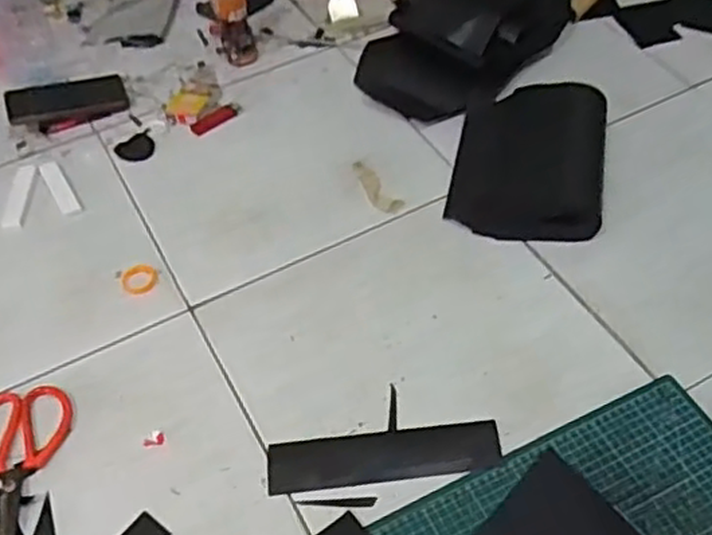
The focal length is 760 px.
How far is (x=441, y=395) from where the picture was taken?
2.659 feet

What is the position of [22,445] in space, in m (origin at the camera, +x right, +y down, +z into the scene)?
(-0.351, 0.191, 0.824)

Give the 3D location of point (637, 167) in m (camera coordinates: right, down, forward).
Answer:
(0.372, -0.130, 0.995)

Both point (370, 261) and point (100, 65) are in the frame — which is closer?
point (370, 261)

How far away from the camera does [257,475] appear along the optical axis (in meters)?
0.773

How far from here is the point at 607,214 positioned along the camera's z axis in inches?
37.22

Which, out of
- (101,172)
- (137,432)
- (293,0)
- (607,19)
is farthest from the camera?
(293,0)

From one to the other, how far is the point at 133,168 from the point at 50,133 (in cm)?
16.9

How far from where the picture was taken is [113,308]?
95.0 centimetres

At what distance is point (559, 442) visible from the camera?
2.492 ft

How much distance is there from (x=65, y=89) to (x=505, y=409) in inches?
33.94

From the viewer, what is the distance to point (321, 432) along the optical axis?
799 mm

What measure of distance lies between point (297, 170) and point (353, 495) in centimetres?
49.9

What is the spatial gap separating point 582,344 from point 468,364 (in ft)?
0.424

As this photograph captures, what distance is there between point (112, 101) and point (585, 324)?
31.35 inches

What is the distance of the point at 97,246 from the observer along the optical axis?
102.2cm

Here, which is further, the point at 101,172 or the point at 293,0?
the point at 293,0

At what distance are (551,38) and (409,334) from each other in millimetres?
647

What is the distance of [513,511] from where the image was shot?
530 millimetres

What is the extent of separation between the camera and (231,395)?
839mm

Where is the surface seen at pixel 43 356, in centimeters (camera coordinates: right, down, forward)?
(-35.9, 10.7, 90.8)

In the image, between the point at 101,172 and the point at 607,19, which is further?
the point at 607,19

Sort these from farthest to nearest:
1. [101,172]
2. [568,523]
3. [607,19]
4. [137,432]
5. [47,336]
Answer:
[607,19]
[101,172]
[47,336]
[137,432]
[568,523]
